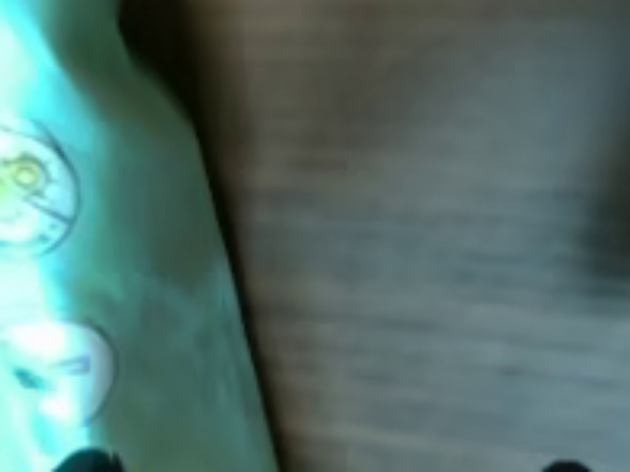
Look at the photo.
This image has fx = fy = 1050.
Which is closer: point 155,297, point 319,329? Return JSON.
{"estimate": "point 155,297"}

